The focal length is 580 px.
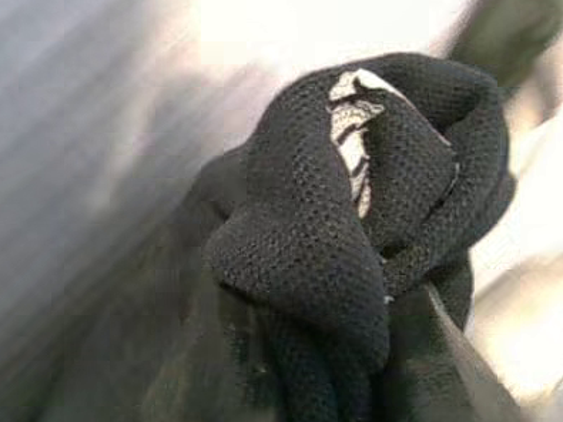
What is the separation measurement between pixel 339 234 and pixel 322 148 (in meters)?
0.011

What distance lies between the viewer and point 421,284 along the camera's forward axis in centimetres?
7.7

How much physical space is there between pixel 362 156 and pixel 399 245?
0.50 inches

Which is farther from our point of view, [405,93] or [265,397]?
[405,93]

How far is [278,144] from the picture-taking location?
7.2 centimetres

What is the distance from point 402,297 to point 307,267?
18 millimetres

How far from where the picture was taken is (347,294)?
65 mm

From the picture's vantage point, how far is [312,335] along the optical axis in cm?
6.7

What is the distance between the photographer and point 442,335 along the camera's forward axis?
6.8cm

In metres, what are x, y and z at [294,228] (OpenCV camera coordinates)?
(0.001, 0.002, 0.066)

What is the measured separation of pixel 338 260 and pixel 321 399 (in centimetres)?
1.6

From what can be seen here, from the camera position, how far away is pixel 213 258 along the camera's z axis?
7.2 centimetres

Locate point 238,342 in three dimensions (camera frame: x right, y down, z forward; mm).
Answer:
(-5, 15, 65)

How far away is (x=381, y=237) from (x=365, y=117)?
0.016m

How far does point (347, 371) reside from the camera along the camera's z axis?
0.067 meters

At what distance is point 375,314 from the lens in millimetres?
67

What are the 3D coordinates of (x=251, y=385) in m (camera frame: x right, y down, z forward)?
(-0.003, 0.018, 0.061)

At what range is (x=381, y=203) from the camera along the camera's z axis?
75mm

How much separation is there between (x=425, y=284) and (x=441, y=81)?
0.029 meters
